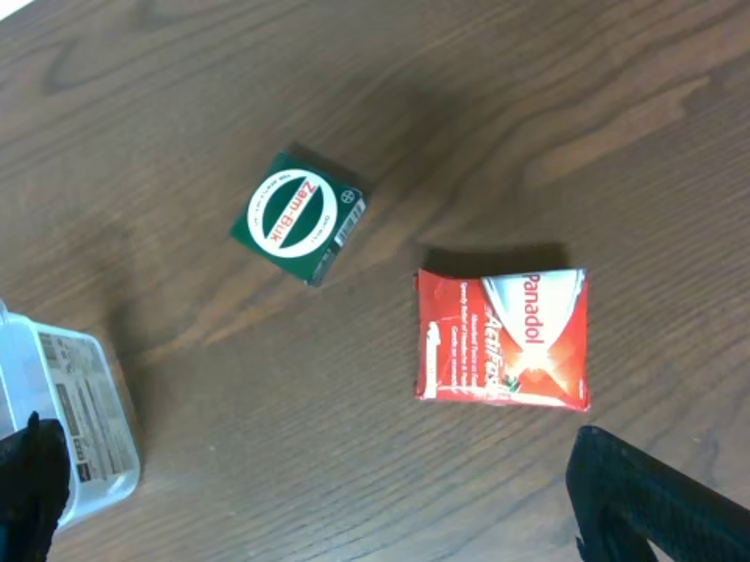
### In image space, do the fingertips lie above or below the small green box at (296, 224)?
below

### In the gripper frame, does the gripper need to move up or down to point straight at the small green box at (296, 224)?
down

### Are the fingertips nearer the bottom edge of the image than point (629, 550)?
no

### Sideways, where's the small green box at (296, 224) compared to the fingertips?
left: 1.4 cm

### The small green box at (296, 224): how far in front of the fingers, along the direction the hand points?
21.8 cm

